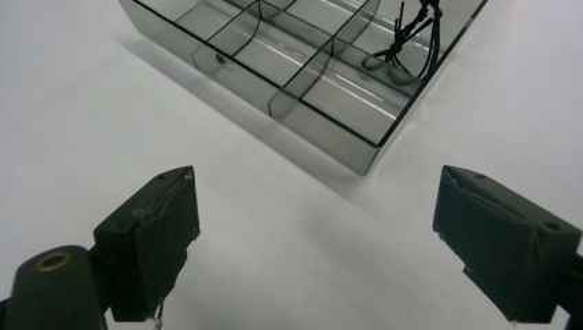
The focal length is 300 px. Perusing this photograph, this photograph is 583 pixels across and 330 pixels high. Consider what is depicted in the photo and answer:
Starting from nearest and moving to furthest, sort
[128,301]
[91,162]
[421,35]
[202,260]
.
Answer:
1. [128,301]
2. [202,260]
3. [91,162]
4. [421,35]

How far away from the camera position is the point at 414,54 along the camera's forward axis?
0.196 m

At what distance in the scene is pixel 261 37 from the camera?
0.211m

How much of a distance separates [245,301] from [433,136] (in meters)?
0.137

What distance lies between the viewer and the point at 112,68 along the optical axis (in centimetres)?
20.6

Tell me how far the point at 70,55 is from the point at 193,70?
0.305ft

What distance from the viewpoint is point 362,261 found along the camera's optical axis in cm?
14.7

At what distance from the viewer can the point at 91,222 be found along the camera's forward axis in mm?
161

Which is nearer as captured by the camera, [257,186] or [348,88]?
[257,186]

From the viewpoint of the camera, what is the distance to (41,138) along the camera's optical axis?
7.24 inches

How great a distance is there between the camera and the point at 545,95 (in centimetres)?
18.4

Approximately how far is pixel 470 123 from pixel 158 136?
18.8 centimetres

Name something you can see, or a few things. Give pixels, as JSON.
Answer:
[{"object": "black cord", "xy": [409, 32]}]

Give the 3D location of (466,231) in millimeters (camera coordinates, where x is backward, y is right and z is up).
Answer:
(-81, 48, -18)

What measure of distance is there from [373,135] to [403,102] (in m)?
0.029

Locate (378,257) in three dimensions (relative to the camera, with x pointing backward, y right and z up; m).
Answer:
(-0.148, 0.043, -0.046)

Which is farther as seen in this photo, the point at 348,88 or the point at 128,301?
the point at 348,88

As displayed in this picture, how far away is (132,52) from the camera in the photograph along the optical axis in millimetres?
211
